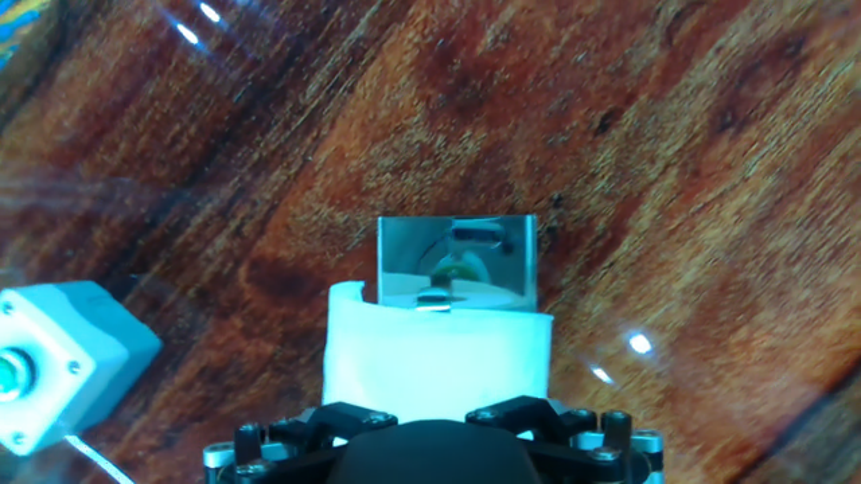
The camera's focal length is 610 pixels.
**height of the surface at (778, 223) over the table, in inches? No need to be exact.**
0 inches.

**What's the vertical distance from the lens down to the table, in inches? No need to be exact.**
15 inches.

